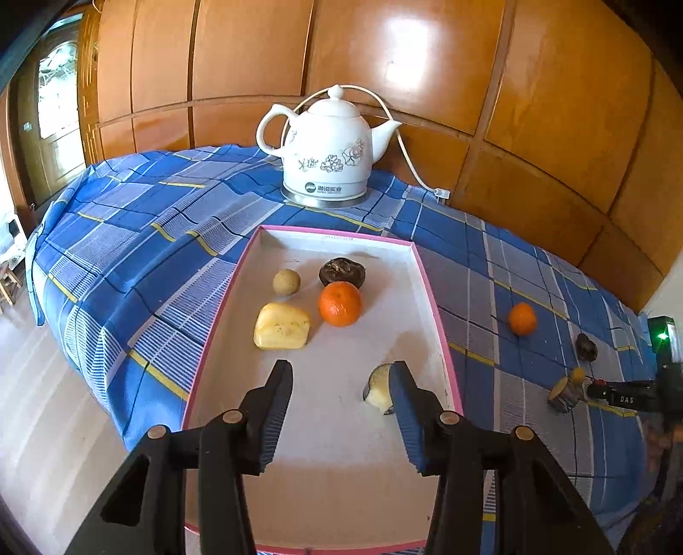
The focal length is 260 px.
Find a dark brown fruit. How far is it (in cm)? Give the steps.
Pixel: (342, 272)
Edges: (319, 270), (365, 274)
Apparent span = √((365 - 319)² + (274 - 270)²) = 46 px
Actual span ≈ 4.6 cm
Depth = focal length · actual span / apparent span = 260 · 4.6 / 46 = 26.0 cm
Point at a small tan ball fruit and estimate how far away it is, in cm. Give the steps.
Pixel: (286, 282)
Edges: (272, 282), (300, 282)
Apparent span = 300 - 272 = 28 px
Actual span ≈ 2.7 cm
Depth = focal length · actual span / apparent span = 260 · 2.7 / 28 = 25.1 cm
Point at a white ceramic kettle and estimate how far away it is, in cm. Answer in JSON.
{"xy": [327, 150], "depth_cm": 33.4}
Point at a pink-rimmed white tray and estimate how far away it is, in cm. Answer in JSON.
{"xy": [333, 233], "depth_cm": 29.7}
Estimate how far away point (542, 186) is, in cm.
39.7
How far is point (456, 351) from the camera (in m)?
0.238
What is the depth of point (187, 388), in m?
0.173
